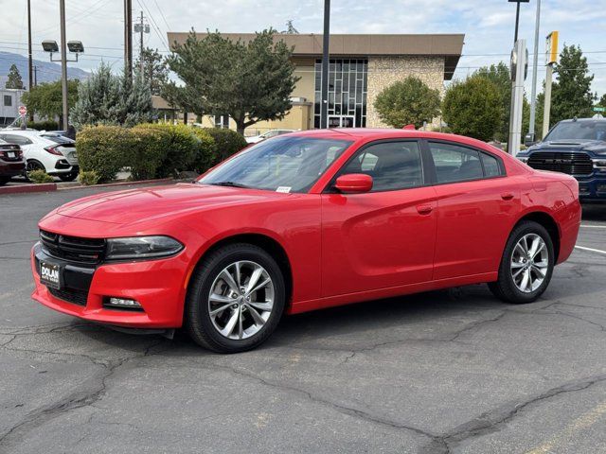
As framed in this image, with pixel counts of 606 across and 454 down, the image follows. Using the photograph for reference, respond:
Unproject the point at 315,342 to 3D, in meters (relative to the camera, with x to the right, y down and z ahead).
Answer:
(0.10, 0.87, 5.39)

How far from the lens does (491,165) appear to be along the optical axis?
6.58 metres

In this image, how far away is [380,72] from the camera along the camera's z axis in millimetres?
74438

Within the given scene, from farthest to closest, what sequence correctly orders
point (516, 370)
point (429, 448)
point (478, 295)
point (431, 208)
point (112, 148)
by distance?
point (112, 148) → point (478, 295) → point (431, 208) → point (516, 370) → point (429, 448)

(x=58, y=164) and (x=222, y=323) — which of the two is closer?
(x=222, y=323)

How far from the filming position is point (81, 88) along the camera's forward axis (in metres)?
26.1

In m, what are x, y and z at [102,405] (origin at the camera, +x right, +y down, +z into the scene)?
(-1.14, 1.01, 4.09)

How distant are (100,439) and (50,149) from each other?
1834cm

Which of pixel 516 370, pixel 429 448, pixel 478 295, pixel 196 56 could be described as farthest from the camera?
pixel 196 56

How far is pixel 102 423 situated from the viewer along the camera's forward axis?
3832mm

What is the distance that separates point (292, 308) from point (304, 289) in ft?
0.55

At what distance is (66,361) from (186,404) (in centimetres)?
119

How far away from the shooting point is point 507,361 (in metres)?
5.02

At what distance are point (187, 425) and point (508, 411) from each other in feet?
5.90

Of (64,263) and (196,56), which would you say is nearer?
(64,263)

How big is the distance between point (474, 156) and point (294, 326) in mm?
2270

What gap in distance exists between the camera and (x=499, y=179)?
6527 millimetres

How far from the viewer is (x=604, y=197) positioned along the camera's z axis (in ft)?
45.1

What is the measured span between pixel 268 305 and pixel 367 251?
0.93 metres

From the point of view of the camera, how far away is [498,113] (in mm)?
42062

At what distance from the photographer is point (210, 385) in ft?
14.5

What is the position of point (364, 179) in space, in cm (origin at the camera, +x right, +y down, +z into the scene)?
(45, -35, 533)
